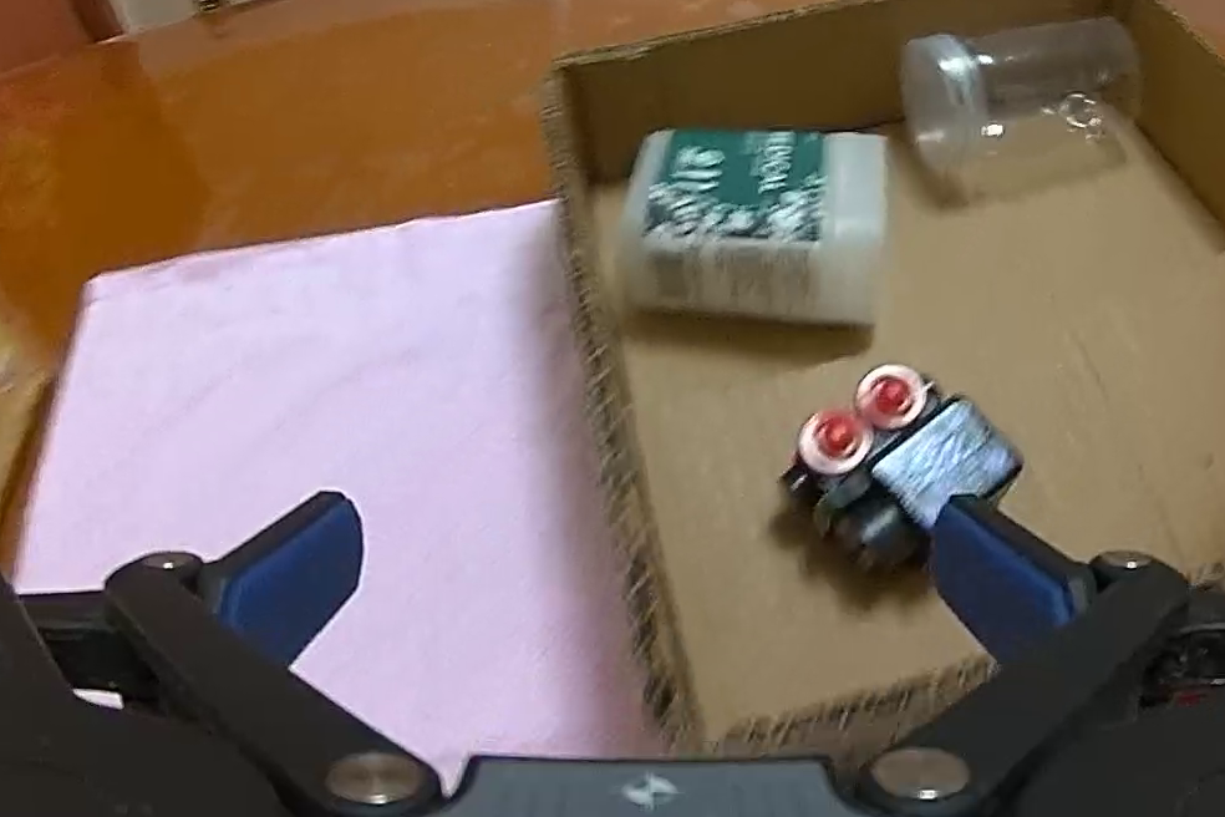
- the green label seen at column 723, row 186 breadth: 55 mm
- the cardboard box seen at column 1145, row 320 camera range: 287 mm
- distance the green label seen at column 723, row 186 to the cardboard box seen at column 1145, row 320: 154 mm
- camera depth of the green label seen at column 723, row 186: 293 mm
